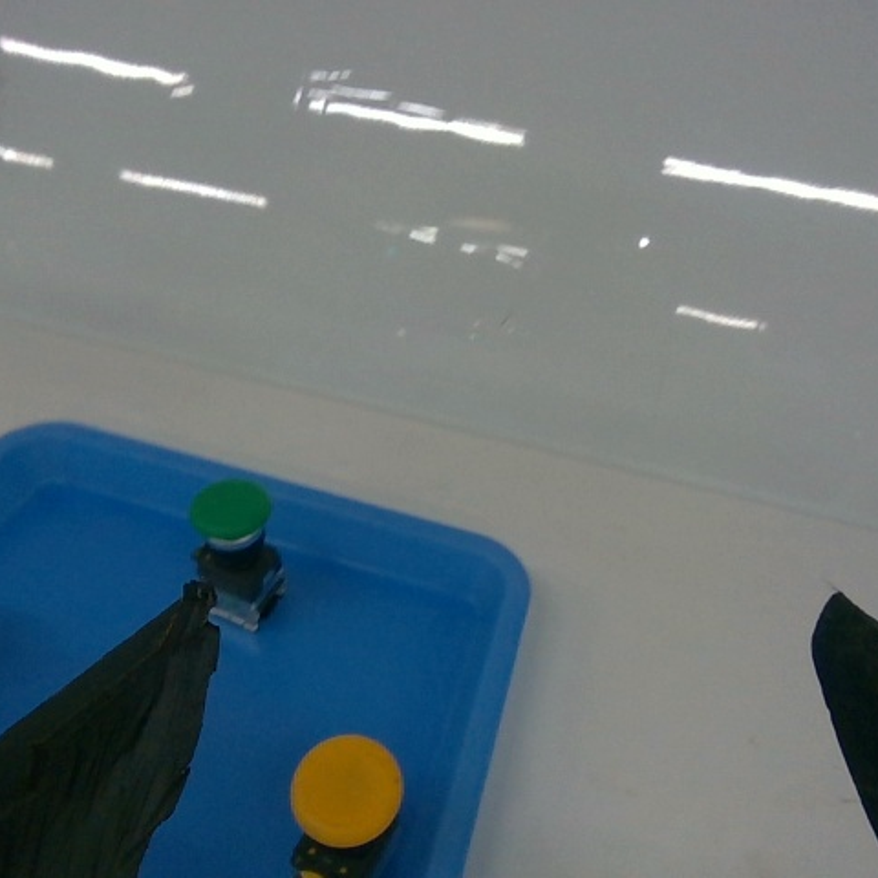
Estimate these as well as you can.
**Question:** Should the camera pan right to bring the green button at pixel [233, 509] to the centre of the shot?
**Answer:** No.

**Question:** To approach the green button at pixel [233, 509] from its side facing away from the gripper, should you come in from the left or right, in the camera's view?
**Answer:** Left.

